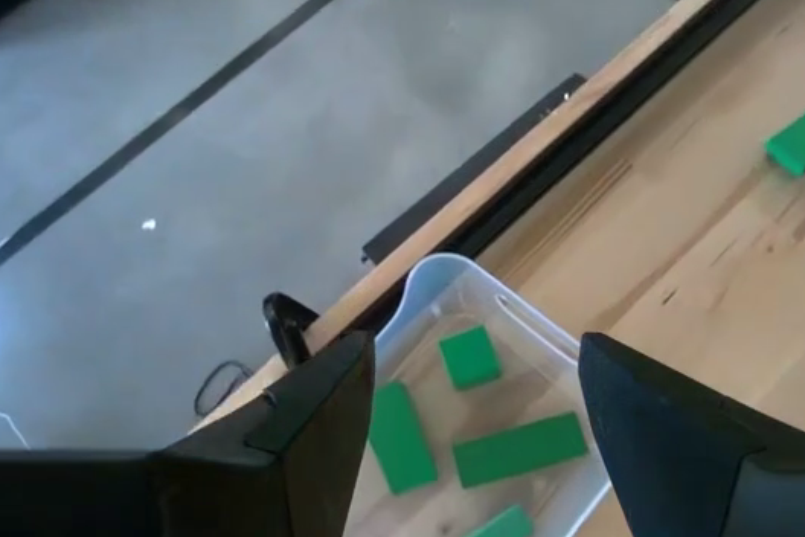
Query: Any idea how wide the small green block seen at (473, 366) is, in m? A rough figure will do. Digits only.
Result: 0.03
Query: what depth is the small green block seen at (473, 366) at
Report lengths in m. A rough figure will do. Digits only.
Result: 0.29
